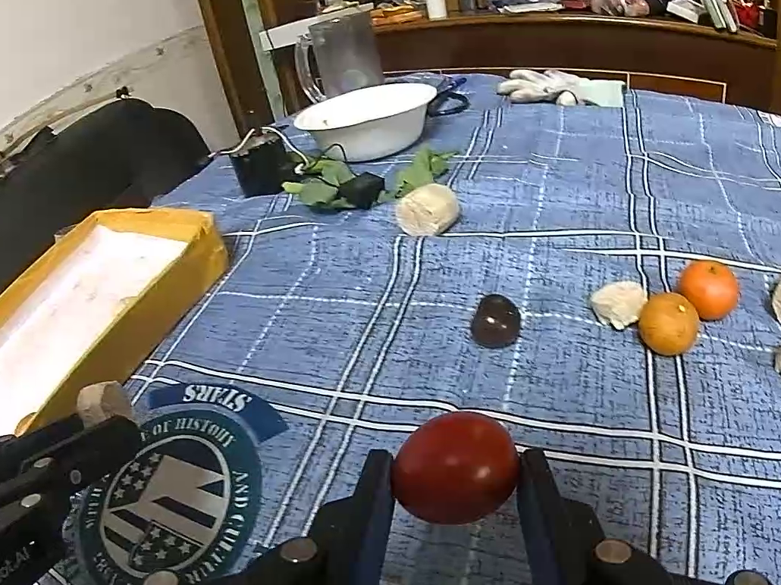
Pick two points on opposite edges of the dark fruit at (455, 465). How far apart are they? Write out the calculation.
Physical size ≈ 2.7 cm
Opposite edges: (455, 411), (455, 523)
Apparent size = 523 - 411 = 112 px
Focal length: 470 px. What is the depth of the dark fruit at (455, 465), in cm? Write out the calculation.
Depth = focal length · physical size / apparent size = 470 · 2.7 / 112 = 11.3 cm
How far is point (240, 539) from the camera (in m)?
0.177
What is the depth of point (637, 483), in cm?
17.6
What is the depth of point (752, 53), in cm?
61.6
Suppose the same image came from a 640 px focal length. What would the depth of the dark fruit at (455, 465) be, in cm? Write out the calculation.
Depth = focal length · physical size / apparent size = 640 · 2.7 / 112 = 15.4 cm
